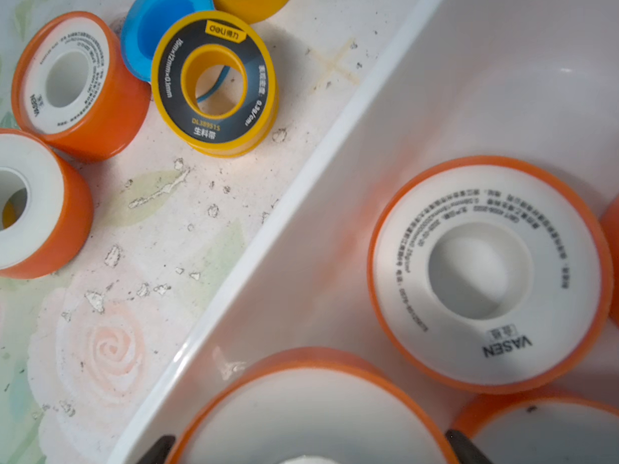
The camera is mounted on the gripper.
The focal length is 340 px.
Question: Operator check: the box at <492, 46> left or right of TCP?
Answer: right

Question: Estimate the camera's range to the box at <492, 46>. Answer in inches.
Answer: 4.9 in

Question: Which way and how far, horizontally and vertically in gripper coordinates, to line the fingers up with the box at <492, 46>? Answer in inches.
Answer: right 2.7 in, up 3.8 in

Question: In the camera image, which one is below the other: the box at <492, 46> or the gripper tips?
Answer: the gripper tips

